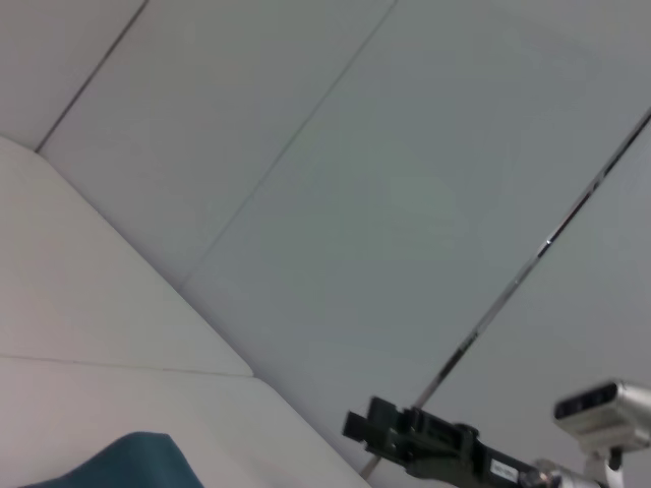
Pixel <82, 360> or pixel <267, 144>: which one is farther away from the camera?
pixel <267, 144>
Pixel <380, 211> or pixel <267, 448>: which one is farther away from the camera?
pixel <380, 211>
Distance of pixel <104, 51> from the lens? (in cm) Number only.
104.0
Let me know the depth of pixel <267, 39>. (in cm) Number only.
94.2
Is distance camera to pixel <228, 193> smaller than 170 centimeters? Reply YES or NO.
YES
